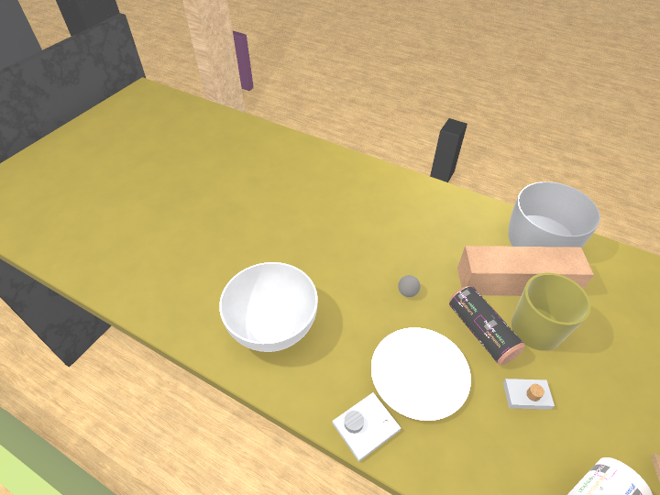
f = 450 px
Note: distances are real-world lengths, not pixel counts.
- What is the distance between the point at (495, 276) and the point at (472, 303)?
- 72 mm
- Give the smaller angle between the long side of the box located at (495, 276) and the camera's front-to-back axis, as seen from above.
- 89 degrees
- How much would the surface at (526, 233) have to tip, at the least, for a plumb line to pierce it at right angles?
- 88 degrees
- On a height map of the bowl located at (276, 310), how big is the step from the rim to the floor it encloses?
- 73 mm
